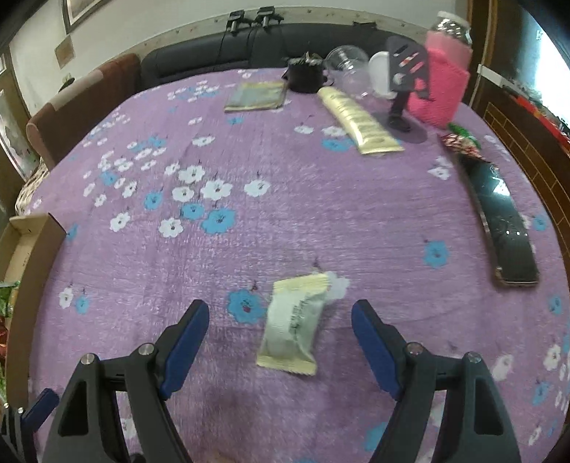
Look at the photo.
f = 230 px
Q1. What depth would a depth sensor at the camera report for point (392, 230)? Reply in plain English.
A1. Roughly 6.0 inches.

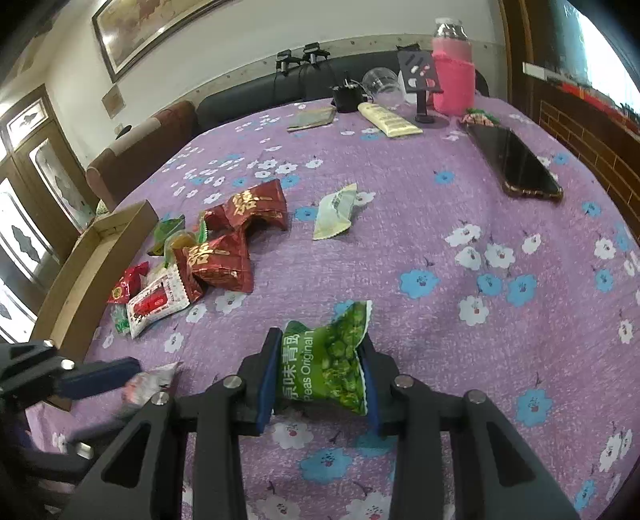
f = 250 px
Q2. What depth would a depth sensor at the camera report for point (435, 407)? Reply in plain English.
A2. Roughly 2.4 inches.

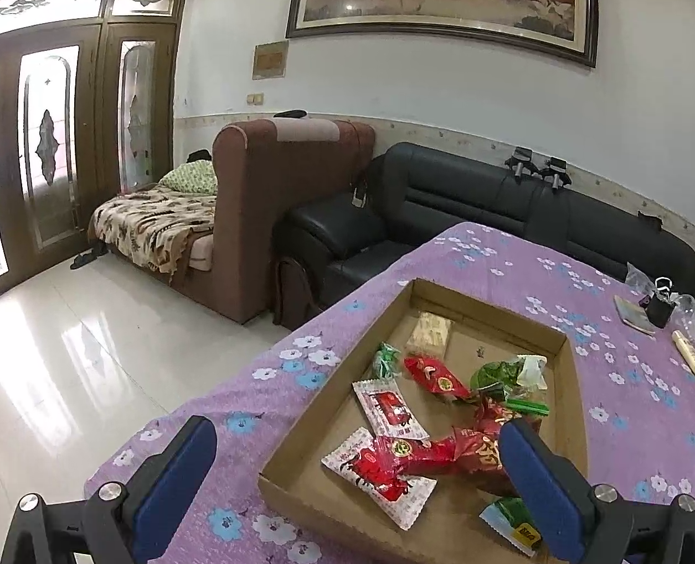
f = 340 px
Q3. What depth would a depth sensor at the camera report for point (436, 163)? Reply in plain English.
A3. Roughly 62.0 inches.

